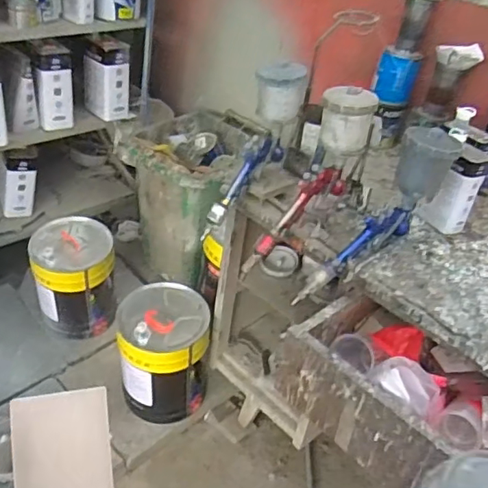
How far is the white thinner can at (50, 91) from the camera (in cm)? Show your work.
Edge pixels: (50, 39), (55, 130)
Real size ≈ 30.3 cm
Size in the image = √((55 − 50)² + (130 − 39)²) = 91 px
Focal length ≈ 550 px
Distance from the camera = focal length × real size / size in the image = 550 × 30.3 / 91 = 183.1 cm
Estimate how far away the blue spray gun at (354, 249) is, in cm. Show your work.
Edge pixels: (292, 300), (410, 222)
Real size ≈ 28.2 cm
Size in the image = √((410 − 292)² + (300 − 222)²) = 141 px
Distance from the camera = focal length × real size / size in the image = 550 × 28.2 / 141 = 110.0 cm
